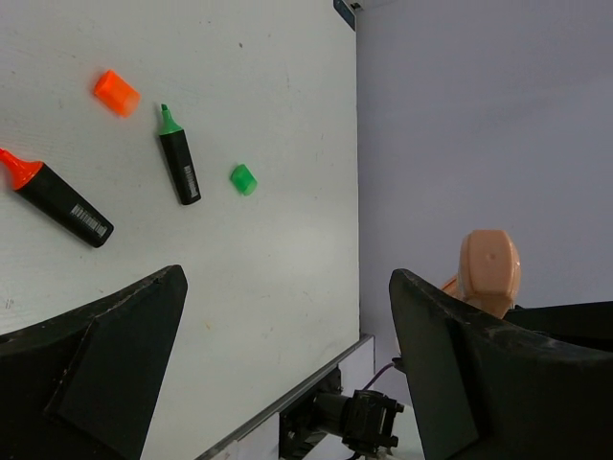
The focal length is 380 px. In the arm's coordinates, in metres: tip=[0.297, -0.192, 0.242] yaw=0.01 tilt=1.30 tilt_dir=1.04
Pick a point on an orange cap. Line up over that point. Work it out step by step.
Orange cap: at (111, 90)
Where the gripper would land: (7, 270)
Error right in the picture ~ 0.056 m
Error up in the picture ~ 0.147 m
Picture right, in the arm's axes = (cos(yaw), sin(yaw)) = (cos(0.01), sin(0.01)) = (1.000, 0.010)
Picture up, in the arm's axes = (-sin(yaw), cos(yaw)) = (-0.010, 1.000)
Move = error right * picture right + error up * picture up = 0.056 * (1.000, 0.010) + 0.147 * (-0.010, 1.000) = (0.055, 0.148) m
Target = tip + move = (0.297, -0.192) + (0.055, 0.148) = (0.352, -0.044) m
Length of the move = sqrt(0.055**2 + 0.148**2) = 0.158 m
Already lined up (within 0.02 m)? 0.158 >= 0.02, so no
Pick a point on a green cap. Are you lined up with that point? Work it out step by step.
Green cap: at (241, 177)
Where the gripper would land: (7, 270)
Error right in the picture ~ 0.231 m
Error up in the picture ~ 0.110 m
Picture right, in the arm's axes = (cos(yaw), sin(yaw)) = (cos(0.01), sin(0.01)) = (1.000, 0.010)
Picture up, in the arm's axes = (-sin(yaw), cos(yaw)) = (-0.010, 1.000)
Move = error right * picture right + error up * picture up = 0.231 * (1.000, 0.010) + 0.110 * (-0.010, 1.000) = (0.230, 0.112) m
Target = tip + move = (0.297, -0.192) + (0.230, 0.112) = (0.527, -0.080) m
Length of the move = sqrt(0.230**2 + 0.112**2) = 0.256 m
Lined up (within 0.02 m)? 0.256 >= 0.02, so no
